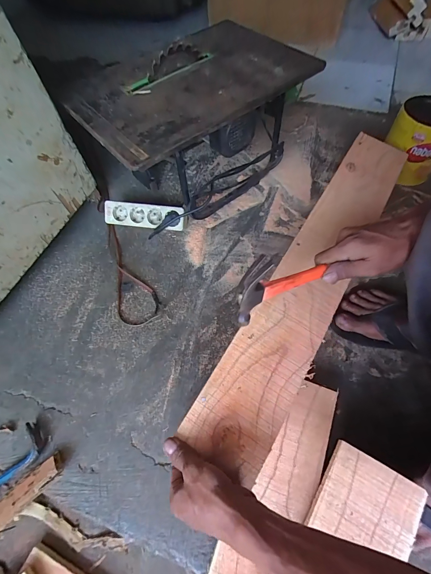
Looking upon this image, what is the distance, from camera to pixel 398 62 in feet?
3.74

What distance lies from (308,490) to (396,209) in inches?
26.63

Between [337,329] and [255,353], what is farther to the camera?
[337,329]

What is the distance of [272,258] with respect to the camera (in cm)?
67.0

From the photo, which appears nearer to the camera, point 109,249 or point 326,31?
point 109,249

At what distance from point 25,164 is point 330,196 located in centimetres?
58.7

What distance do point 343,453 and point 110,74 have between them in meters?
0.82

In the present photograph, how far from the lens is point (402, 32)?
111.1cm

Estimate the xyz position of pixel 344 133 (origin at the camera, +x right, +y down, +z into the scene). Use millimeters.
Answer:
(409, -487, 894)

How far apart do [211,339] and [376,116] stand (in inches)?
35.52

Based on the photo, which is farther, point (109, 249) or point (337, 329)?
point (109, 249)

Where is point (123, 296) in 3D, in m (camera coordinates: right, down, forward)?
(-0.204, 0.022, 0.628)

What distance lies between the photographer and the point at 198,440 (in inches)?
14.83

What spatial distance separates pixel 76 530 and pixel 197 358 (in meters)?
0.40

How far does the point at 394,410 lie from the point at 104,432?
516 millimetres

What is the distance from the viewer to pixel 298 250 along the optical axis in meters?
0.52

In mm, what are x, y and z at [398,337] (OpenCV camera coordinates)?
(352, 98, 543)

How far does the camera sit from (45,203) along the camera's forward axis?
0.59 m

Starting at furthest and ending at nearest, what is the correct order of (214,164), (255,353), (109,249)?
(214,164) > (109,249) > (255,353)

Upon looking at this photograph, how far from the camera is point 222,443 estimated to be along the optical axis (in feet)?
1.24

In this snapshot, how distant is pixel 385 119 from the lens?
0.90m

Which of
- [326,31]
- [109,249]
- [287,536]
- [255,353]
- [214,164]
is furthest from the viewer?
[326,31]

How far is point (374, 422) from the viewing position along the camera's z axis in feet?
1.61
